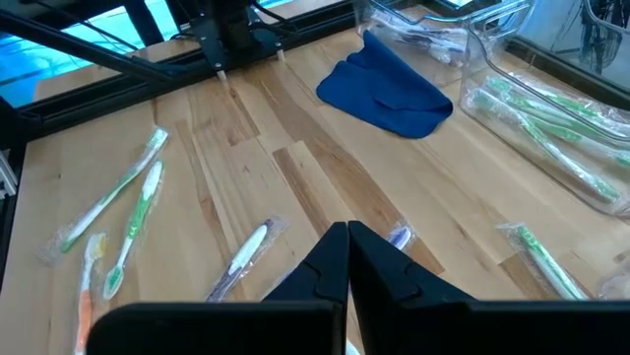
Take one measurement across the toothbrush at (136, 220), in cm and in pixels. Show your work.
Actual size ≈ 17.3 cm
Opposite edges: (105, 299), (161, 161)
Size in pixels = √((161 − 105)² + (299 − 161)²) = 149 px
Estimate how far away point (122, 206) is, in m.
0.375
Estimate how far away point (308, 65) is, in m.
0.529
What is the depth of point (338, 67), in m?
0.511
